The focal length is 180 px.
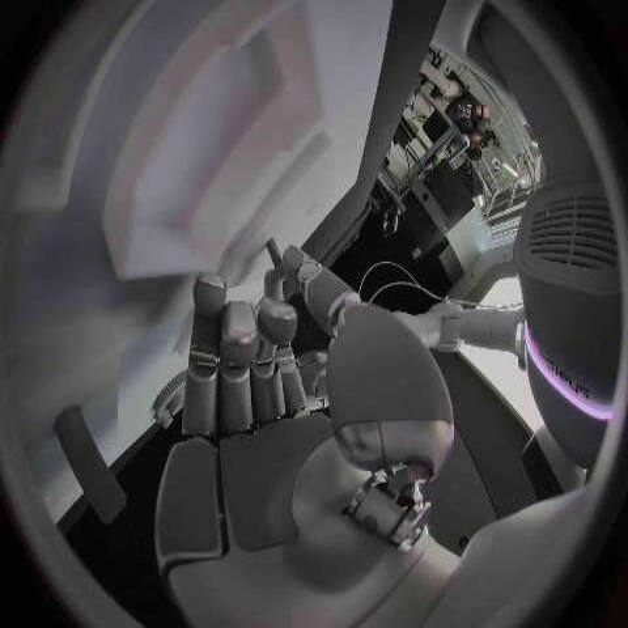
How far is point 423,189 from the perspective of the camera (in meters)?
0.832

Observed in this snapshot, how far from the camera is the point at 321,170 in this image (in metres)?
0.115

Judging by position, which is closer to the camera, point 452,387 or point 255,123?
point 255,123

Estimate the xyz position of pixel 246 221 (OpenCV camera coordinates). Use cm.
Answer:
(-4.0, -4.7, 10.1)

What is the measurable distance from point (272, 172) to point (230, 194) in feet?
0.088

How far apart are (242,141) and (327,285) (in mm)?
71

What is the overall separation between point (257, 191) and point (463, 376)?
2.441 m

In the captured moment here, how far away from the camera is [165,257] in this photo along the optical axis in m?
0.061

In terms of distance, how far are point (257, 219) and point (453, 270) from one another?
3.057 metres

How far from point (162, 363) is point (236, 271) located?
0.300 feet

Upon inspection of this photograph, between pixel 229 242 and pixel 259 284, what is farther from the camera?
pixel 259 284

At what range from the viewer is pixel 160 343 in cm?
9.7

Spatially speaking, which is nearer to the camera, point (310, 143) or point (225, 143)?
point (225, 143)

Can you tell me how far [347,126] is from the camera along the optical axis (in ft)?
0.318

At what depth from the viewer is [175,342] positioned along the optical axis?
4.64 inches

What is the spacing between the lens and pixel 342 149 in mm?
118

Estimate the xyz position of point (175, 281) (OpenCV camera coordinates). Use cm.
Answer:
(-7.3, -1.4, 7.8)

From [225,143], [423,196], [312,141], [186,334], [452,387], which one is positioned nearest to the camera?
[225,143]

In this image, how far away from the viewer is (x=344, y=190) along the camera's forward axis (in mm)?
217

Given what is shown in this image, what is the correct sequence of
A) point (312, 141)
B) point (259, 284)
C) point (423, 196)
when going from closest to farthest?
1. point (312, 141)
2. point (259, 284)
3. point (423, 196)

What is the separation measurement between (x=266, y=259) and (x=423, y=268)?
267.2 cm

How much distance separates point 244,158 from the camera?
6.3 cm

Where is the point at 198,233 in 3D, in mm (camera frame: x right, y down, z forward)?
(-54, -31, 71)
